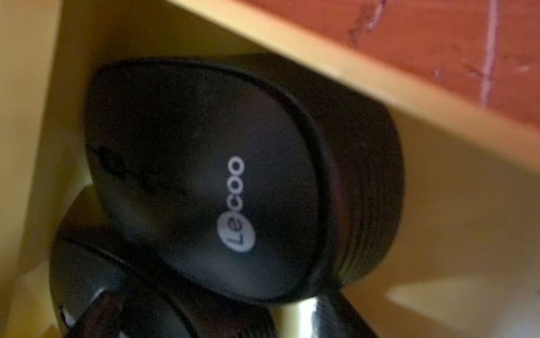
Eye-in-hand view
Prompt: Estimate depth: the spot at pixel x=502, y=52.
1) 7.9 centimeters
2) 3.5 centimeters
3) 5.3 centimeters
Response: 1

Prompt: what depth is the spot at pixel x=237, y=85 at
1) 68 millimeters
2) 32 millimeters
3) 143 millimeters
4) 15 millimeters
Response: 1

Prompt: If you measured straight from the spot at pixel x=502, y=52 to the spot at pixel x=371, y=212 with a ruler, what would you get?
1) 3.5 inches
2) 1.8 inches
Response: 2

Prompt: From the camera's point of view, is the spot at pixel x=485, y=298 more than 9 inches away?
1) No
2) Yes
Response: 1

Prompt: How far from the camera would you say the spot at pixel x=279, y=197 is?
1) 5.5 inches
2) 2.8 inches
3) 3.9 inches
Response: 2

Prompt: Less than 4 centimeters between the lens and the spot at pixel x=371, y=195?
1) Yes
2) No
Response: 2

